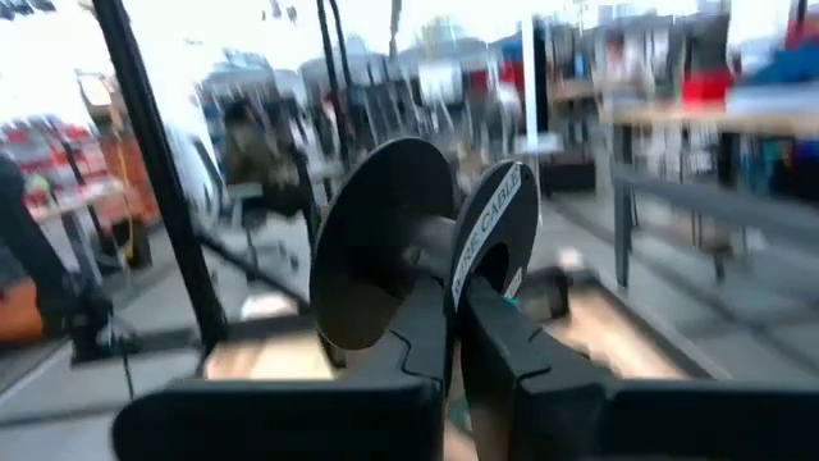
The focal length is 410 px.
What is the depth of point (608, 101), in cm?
210.4
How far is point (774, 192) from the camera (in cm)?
251.5
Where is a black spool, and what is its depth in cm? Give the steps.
Location: (393, 237)
Endpoints: (313, 269), (534, 185)
Size in the image = √((534 - 313)² + (269 - 185)²) = 236 px
Physical size ≈ 7.0 cm
Distance from the camera = focal length × physical size / size in the image = 410 × 7.0 / 236 = 12.2 cm
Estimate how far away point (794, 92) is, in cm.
124.2
